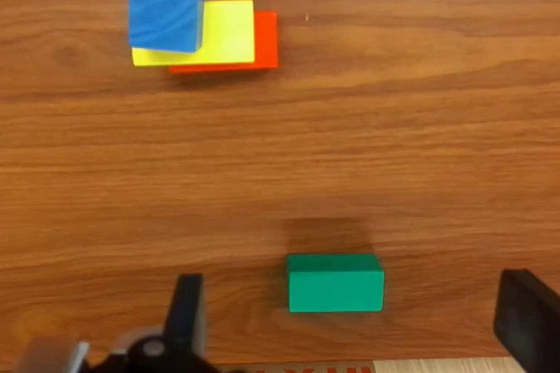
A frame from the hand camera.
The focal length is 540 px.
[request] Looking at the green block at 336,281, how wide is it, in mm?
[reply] Around 38mm, I'd say.
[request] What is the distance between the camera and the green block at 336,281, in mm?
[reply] The camera is 350mm from the green block at 336,281.
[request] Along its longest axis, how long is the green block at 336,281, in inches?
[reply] 2.4in or so.
